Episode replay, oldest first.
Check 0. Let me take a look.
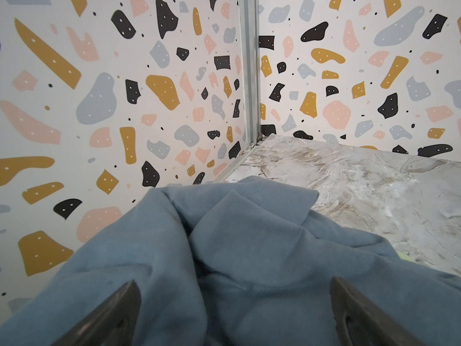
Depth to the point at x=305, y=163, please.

About 39.1 cm.

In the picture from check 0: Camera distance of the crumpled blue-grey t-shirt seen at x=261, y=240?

About 14.5 cm.

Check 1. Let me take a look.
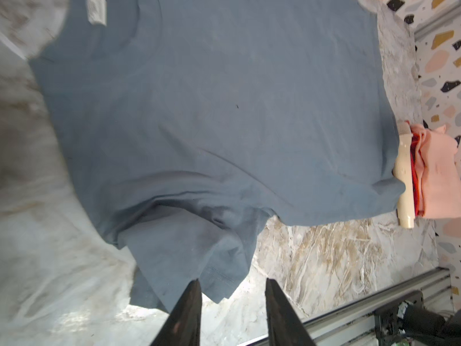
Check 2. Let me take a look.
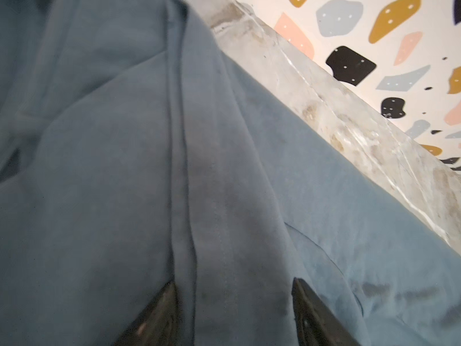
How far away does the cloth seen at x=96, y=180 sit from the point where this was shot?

About 9.1 cm.

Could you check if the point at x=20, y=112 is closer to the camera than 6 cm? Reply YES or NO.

NO.

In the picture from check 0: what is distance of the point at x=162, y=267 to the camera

About 12.1 cm.

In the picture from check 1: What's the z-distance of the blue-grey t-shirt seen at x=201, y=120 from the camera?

About 26.4 cm.

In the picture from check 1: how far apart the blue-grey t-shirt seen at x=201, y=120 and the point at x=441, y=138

About 62.7 cm.

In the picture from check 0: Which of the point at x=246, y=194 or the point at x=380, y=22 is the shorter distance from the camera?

The point at x=246, y=194.

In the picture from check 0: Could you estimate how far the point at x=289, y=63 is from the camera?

About 44.0 cm.

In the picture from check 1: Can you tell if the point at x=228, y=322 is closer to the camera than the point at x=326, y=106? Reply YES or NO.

YES.

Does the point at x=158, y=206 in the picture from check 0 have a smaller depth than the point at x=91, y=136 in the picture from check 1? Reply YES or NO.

YES.

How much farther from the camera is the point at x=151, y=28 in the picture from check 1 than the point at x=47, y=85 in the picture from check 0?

4.0 cm.

